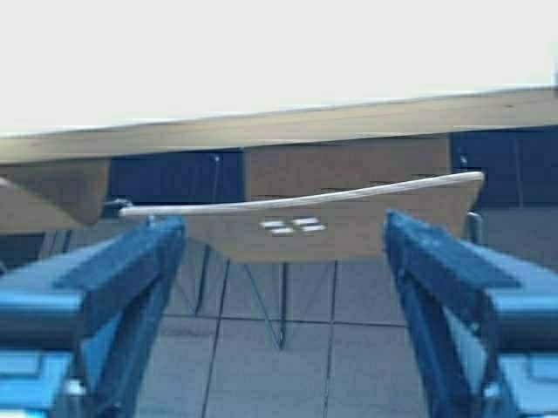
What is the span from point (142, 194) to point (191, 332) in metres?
0.414

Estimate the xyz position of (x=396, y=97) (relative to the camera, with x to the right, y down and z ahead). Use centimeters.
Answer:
(9.6, -10.2, 58.6)

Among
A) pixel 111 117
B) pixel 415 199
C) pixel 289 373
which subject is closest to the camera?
pixel 415 199

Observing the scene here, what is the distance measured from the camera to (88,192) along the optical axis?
1.036m

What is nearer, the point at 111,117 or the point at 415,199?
the point at 415,199

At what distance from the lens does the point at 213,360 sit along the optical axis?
1290 millimetres

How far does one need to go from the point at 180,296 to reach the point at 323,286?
0.357 meters

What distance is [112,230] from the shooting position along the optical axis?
1495mm

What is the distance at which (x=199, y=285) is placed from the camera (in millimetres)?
1375

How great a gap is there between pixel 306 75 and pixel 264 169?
40.4cm

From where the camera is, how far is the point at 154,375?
4.283 feet

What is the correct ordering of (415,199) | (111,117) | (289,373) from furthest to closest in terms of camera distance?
(289,373) > (111,117) > (415,199)

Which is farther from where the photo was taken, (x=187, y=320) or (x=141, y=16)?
(x=187, y=320)

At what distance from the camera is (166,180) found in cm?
151.5

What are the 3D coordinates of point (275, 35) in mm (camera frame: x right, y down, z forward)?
(-35, -193, 676)

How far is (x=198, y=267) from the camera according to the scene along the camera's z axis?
1397 millimetres

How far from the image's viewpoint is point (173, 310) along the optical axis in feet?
4.468

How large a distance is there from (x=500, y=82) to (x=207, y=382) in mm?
969

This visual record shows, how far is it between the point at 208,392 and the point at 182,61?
83.2 centimetres

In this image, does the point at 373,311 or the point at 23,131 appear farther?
the point at 373,311

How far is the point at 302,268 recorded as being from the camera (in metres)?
1.344

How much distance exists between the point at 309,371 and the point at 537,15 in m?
0.882

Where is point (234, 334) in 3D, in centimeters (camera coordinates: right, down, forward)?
(-16.3, 32.5, 130.4)
